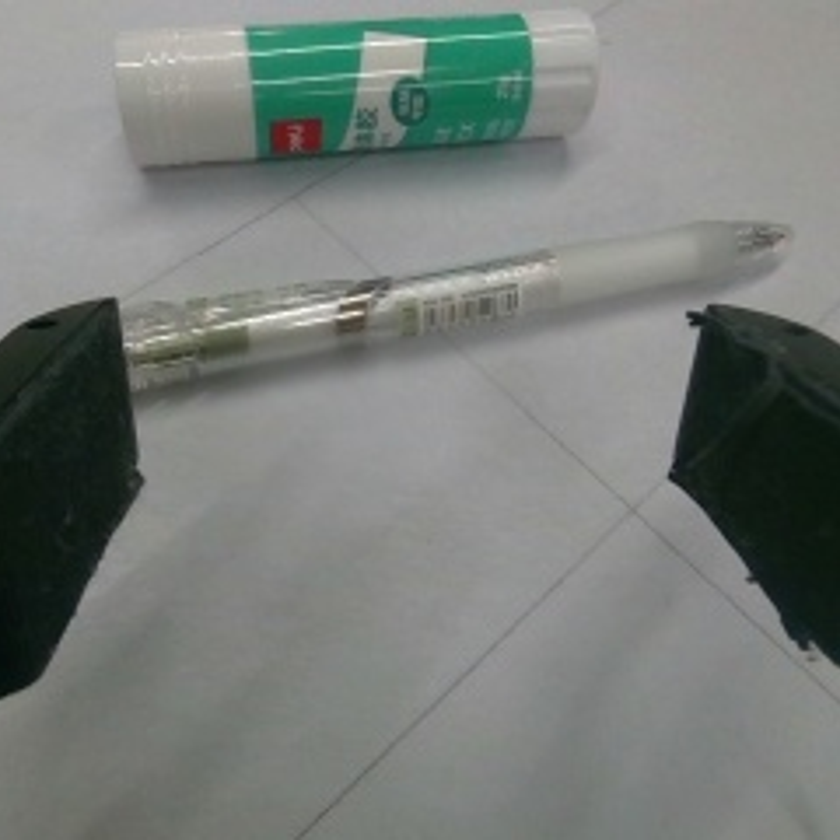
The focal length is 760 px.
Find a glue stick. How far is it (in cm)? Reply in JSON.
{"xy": [411, 82], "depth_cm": 14.9}
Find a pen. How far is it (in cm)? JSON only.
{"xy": [201, 337], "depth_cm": 13.3}
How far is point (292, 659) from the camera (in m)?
0.117
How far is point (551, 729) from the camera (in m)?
0.114
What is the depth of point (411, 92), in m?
0.150
